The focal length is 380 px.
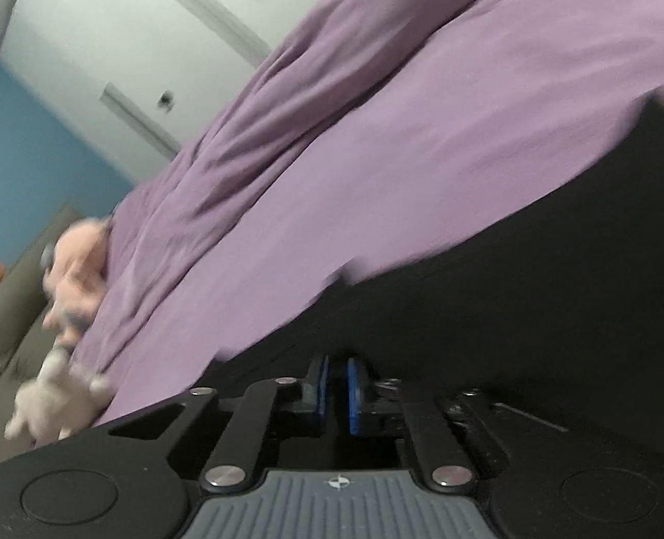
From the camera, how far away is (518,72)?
0.209 meters

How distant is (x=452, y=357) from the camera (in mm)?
122

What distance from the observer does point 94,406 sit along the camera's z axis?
0.583 meters

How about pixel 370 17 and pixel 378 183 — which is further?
pixel 370 17

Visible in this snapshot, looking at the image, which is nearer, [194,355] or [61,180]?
[194,355]

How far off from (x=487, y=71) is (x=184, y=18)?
1.897 metres

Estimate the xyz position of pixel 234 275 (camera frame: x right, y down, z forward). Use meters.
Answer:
(-0.105, 0.006, 0.408)

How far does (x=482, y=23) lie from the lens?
0.331 m

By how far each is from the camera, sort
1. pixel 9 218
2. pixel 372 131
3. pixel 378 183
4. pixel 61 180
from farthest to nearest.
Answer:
pixel 61 180, pixel 9 218, pixel 372 131, pixel 378 183

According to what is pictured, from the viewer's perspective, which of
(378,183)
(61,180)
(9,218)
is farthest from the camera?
(61,180)

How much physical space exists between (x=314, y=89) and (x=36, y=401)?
0.757 m

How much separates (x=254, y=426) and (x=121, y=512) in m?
0.034

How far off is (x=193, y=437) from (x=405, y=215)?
17.3 centimetres

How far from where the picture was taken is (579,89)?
14.8 cm

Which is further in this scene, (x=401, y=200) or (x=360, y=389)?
(x=401, y=200)

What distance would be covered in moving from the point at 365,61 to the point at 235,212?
30.8 cm

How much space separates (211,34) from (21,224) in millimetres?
1401

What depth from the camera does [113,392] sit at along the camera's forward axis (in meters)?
0.583

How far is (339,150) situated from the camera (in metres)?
0.397

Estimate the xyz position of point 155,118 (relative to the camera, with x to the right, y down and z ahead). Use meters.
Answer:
(-1.004, -0.860, 1.911)

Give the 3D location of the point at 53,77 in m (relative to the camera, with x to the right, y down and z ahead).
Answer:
(-1.750, -1.206, 1.720)

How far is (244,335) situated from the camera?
284 millimetres

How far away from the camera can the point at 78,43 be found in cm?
157.9
